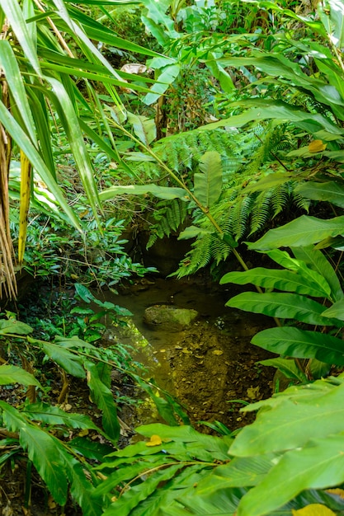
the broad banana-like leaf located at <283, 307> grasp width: 0.3 ft
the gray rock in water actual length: 1.2 ft
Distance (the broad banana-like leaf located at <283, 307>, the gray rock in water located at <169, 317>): 6.7 ft
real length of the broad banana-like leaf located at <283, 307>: 1.6 ft
